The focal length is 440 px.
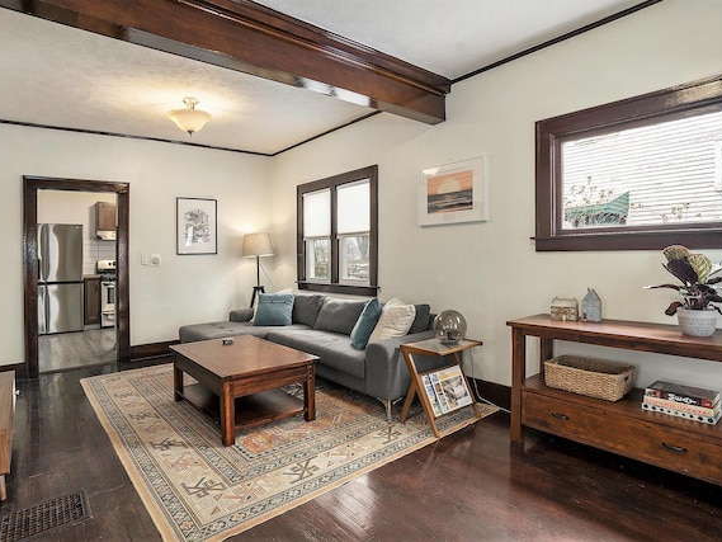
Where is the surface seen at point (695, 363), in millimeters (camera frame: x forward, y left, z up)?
(2494, -1877, -520)

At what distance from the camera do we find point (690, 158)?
2.51 metres

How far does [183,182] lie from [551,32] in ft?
14.3

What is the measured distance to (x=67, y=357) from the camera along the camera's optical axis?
5.34 metres

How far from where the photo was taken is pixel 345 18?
8.81 feet

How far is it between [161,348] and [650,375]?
4.98 m

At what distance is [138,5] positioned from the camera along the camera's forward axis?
85.0 inches

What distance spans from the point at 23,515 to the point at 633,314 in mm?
3452

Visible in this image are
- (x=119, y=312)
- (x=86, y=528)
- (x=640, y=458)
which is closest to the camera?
(x=86, y=528)

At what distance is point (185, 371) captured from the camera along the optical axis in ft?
11.2

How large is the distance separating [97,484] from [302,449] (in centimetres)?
112

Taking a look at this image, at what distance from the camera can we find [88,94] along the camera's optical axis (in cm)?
377

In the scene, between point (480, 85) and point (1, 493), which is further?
point (480, 85)

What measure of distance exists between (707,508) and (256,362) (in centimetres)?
263

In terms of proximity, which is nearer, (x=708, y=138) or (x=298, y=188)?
(x=708, y=138)

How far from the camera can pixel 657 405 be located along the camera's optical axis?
231cm

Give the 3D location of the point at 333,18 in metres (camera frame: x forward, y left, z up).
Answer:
(2.68, 0.17, 1.54)

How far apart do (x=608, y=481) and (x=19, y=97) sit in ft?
17.2

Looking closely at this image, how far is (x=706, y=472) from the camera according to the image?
2093 millimetres

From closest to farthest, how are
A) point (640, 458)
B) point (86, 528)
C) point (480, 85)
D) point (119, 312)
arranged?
point (86, 528), point (640, 458), point (480, 85), point (119, 312)

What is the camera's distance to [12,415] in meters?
2.41

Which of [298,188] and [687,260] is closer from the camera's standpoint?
[687,260]

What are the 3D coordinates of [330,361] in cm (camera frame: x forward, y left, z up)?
(365, 26, -75)
